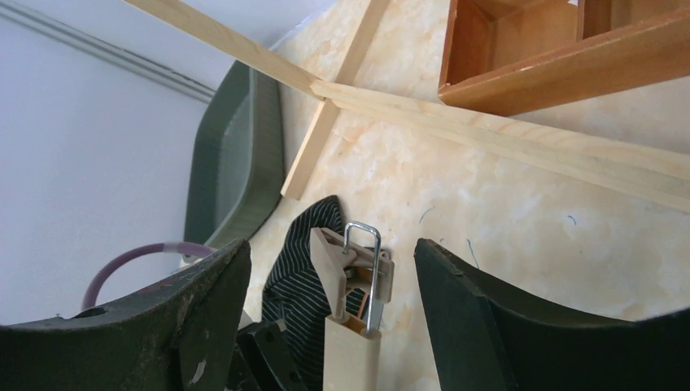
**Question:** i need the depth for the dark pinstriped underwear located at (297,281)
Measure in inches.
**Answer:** 14.6 in

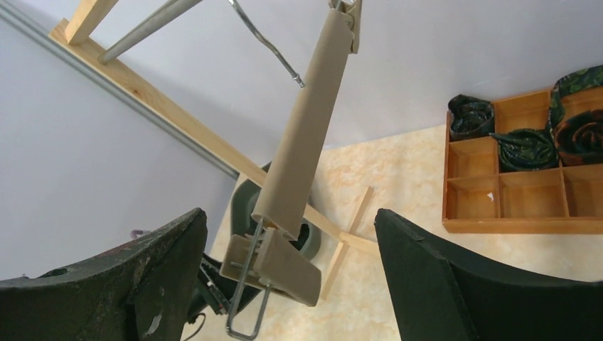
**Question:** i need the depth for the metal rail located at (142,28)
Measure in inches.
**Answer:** 9.1 in

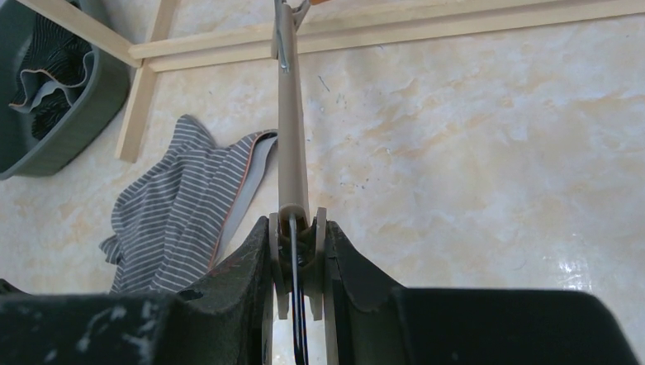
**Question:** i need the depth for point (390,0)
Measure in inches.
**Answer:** 14.2 in

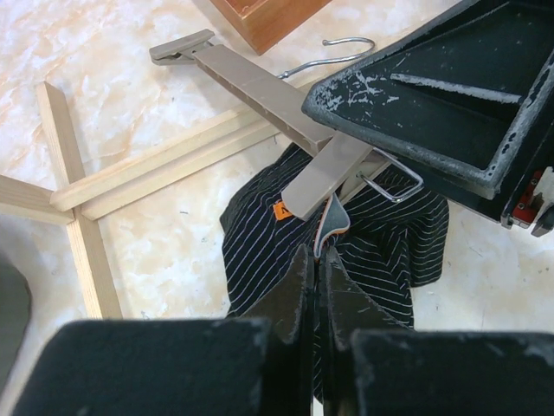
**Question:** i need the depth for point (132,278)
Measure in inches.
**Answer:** 13.0 in

